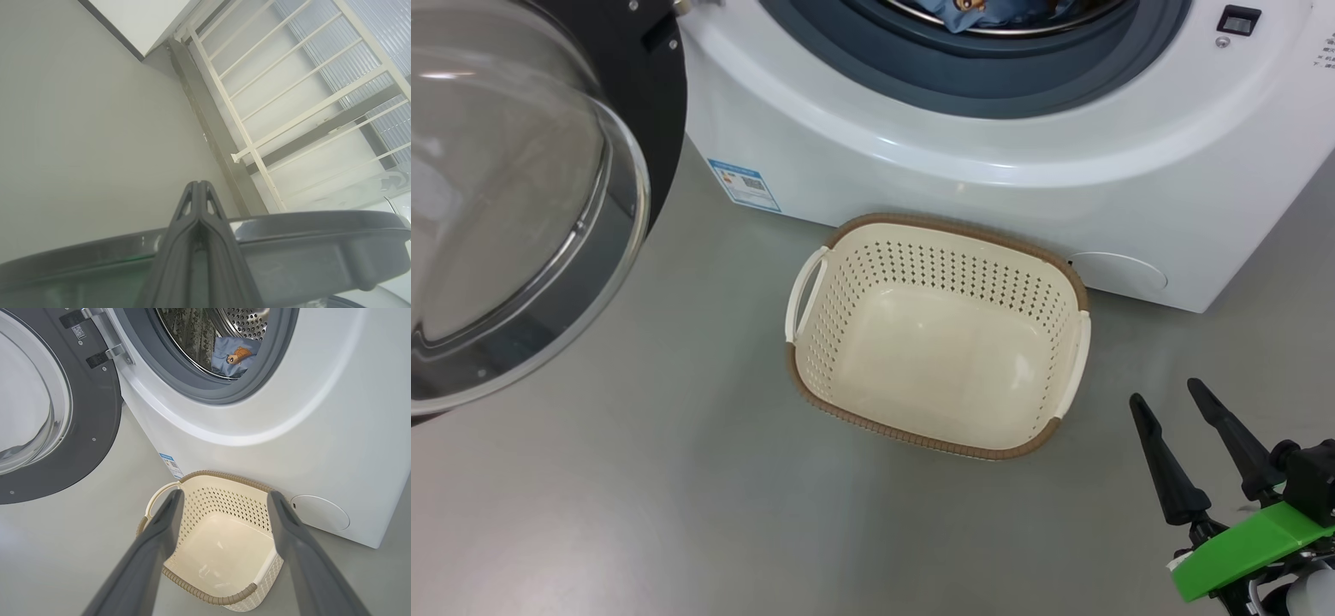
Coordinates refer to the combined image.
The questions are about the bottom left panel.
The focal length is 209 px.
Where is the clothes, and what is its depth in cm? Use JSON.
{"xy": [234, 356], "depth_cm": 37.7}
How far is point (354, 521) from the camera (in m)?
0.334
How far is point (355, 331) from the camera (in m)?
0.180
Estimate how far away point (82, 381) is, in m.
0.383
